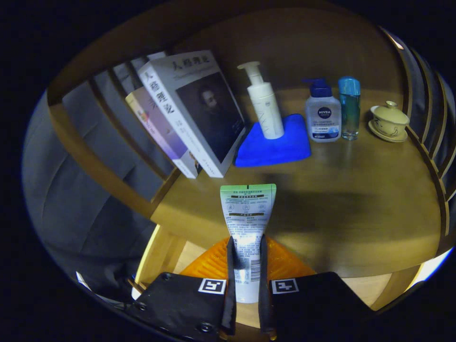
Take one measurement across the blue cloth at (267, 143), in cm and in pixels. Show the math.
Physical span ~ 13.3 cm
Opposite edges: (238, 150), (307, 134)
Span in the image = sqrt((307 - 238)**2 + (150 - 134)**2) = 71 px
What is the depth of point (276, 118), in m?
0.265
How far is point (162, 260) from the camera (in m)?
0.257
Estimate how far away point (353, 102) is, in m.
0.178
